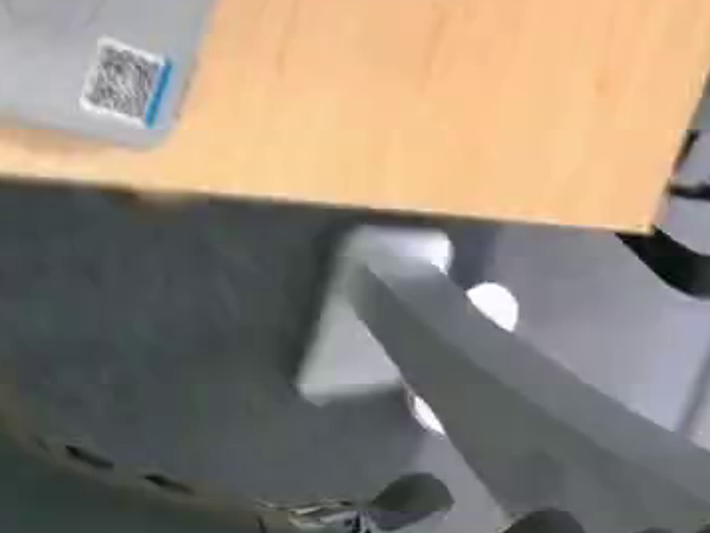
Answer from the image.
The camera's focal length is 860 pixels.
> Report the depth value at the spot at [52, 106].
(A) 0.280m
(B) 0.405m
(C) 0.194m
A
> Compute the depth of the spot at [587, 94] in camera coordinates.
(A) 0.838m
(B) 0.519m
B
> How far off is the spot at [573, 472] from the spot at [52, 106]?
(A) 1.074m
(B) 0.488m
A
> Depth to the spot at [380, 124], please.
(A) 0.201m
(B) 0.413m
B
